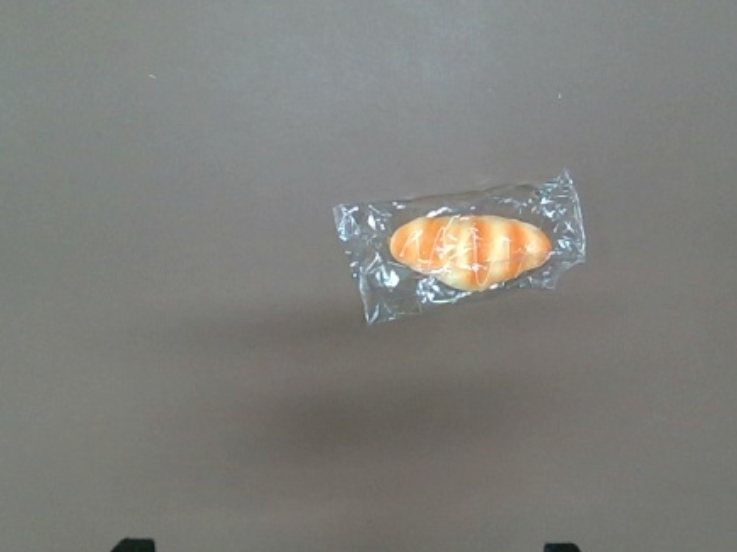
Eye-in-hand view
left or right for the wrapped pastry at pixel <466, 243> Right, I think.
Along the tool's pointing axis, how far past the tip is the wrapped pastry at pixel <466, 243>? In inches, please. The wrapped pastry at pixel <466, 243> is 15.7 inches ahead.
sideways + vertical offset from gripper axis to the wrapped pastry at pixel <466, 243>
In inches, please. To center the wrapped pastry at pixel <466, 243> on the tool axis, the gripper moves 2.9 inches to the right and 1.6 inches up.
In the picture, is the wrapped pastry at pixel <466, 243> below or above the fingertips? In the picture, the wrapped pastry at pixel <466, 243> is above the fingertips.
